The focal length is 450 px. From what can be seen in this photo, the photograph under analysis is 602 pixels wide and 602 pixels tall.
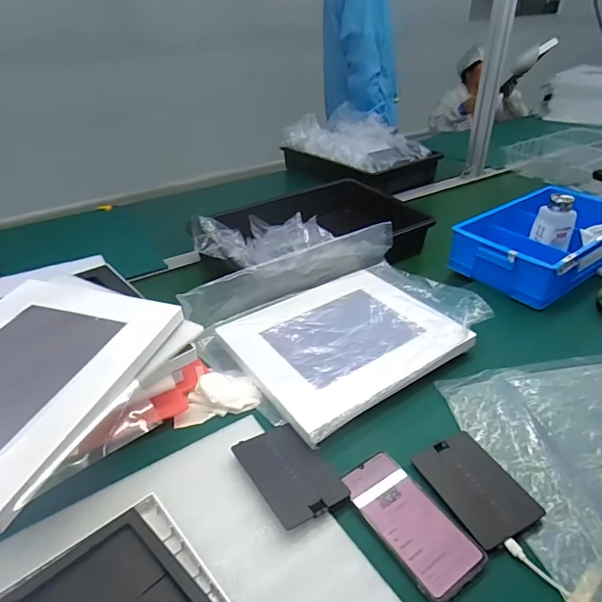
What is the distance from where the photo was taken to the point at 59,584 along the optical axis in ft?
1.274

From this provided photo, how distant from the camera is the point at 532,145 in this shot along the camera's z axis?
4.454 feet

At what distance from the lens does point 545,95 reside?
1858 millimetres

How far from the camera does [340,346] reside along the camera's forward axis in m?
0.644

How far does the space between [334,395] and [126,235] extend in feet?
3.132

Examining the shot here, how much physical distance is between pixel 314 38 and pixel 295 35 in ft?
0.233

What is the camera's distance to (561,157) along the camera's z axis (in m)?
1.267

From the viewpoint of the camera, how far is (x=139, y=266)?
128.9 cm

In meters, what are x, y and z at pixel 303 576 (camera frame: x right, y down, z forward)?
(0.003, 0.256, 0.414)

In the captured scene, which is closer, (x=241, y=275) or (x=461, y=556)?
(x=461, y=556)

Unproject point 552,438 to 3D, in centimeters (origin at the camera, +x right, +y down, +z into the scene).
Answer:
(30.1, 16.4, 53.3)

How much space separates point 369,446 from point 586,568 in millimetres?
228

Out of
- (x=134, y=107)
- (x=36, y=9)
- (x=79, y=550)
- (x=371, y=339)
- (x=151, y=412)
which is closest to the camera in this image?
(x=79, y=550)

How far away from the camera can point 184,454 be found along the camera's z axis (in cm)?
51.9

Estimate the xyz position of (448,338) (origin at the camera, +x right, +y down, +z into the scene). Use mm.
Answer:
(209, 53, 631)

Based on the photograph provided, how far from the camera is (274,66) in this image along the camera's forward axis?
175.3 cm

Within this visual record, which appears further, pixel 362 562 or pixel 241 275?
pixel 241 275

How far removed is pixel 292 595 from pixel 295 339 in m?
0.333

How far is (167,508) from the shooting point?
1.505ft

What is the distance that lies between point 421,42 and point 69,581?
2.592 metres

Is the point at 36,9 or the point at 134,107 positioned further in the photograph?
the point at 134,107

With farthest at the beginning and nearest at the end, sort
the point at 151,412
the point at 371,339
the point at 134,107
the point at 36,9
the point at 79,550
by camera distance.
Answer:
the point at 134,107 → the point at 36,9 → the point at 371,339 → the point at 151,412 → the point at 79,550

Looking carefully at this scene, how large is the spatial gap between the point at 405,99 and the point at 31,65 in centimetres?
178.1
